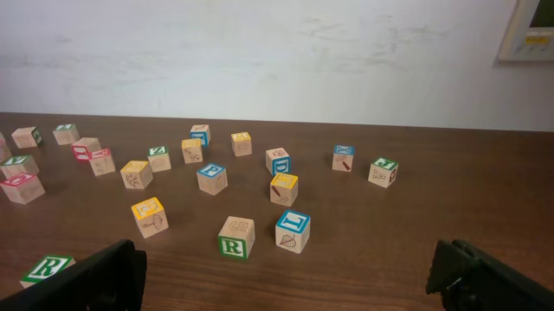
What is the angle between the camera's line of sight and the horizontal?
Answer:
approximately 30 deg
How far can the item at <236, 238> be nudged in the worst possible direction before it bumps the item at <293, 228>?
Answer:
approximately 2cm
